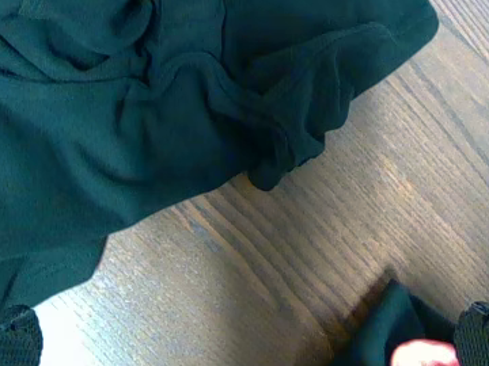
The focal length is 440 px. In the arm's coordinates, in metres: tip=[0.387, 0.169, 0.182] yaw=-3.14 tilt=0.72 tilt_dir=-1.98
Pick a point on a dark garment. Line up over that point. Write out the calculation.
Dark garment: at (182, 44)
Where the gripper would land: (145, 281)
Offset right in the picture ≈ 0.011 m
Offset up in the picture ≈ 0.144 m
Picture right, in the arm's axes = (cos(yaw), sin(yaw)) = (cos(-3.14), sin(-3.14)) = (-1.000, -0.002)
Picture up, in the arm's axes = (-sin(yaw), cos(yaw)) = (0.002, -1.000)
Move = offset right · picture right + offset up · picture up = 0.011 · (-1.000, -0.002) + 0.144 · (0.002, -1.000) = (-0.011, -0.144) m
New position = tip + move = (0.387, 0.169) + (-0.011, -0.144) = (0.376, 0.025) m
Distance to move = √((-0.011)² + (-0.144)²) = 0.144 m
Lined up before moving (within 0.02 m)? 0.144 ≥ 0.02, so no
